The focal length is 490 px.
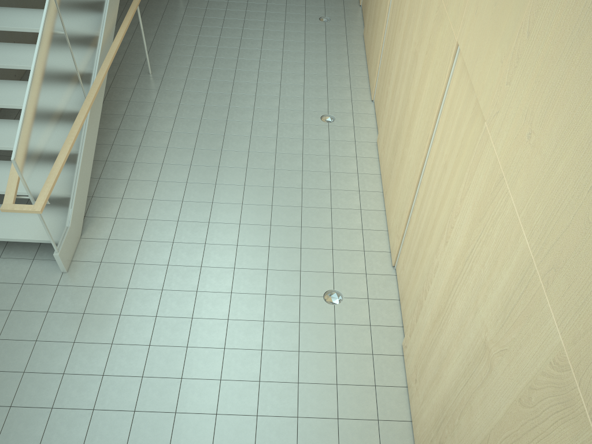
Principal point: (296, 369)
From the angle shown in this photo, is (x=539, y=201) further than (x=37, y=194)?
No

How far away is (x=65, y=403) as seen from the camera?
3900mm

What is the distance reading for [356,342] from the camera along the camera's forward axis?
4.36 meters

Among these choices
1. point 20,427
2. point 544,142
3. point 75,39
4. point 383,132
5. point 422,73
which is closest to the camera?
point 544,142

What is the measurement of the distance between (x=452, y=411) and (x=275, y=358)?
1.70 m

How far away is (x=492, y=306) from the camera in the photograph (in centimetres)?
247

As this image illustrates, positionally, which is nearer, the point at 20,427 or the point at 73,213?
the point at 20,427

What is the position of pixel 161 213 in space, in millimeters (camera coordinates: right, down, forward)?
(-1420, -1642, 5189)

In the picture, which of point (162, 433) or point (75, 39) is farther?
point (75, 39)

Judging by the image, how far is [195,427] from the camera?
3.83 m

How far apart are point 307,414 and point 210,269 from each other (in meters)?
1.83

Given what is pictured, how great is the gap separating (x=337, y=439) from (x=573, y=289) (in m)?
2.31

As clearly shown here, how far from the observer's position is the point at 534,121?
212cm

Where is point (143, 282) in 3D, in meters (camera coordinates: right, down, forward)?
(-1.44, -0.81, 4.64)

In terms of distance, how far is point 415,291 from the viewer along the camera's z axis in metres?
4.08

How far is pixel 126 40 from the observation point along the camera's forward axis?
727 cm

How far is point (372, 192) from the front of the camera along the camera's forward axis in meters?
5.54

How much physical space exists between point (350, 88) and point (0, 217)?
4.79m

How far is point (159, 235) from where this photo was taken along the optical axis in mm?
5003

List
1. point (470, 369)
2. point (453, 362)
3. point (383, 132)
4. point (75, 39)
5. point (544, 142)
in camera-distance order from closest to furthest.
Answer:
point (544, 142) → point (470, 369) → point (453, 362) → point (75, 39) → point (383, 132)

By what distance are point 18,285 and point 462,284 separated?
3.93m

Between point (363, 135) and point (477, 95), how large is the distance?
12.0 ft

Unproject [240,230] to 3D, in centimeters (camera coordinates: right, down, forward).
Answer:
(-58, -144, 510)
